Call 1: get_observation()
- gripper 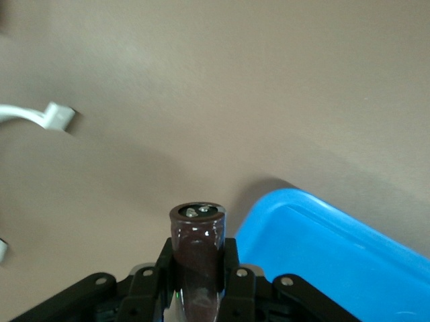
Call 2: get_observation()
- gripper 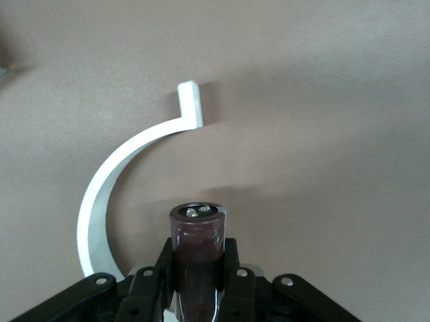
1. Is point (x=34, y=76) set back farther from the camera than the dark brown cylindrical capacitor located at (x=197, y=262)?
Yes
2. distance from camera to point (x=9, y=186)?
About 177 millimeters
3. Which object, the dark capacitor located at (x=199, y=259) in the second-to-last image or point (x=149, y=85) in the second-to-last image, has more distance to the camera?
Point (x=149, y=85) in the second-to-last image
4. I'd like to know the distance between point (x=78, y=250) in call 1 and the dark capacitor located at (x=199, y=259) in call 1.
About 214 millimeters
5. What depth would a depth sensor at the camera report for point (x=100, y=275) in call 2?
About 112 millimeters
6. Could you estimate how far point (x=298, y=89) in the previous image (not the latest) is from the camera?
About 242 millimeters
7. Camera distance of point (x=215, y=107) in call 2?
About 161 millimeters
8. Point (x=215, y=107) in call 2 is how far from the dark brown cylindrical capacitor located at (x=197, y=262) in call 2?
About 90 millimeters
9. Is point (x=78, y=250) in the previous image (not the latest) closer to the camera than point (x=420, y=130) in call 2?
No
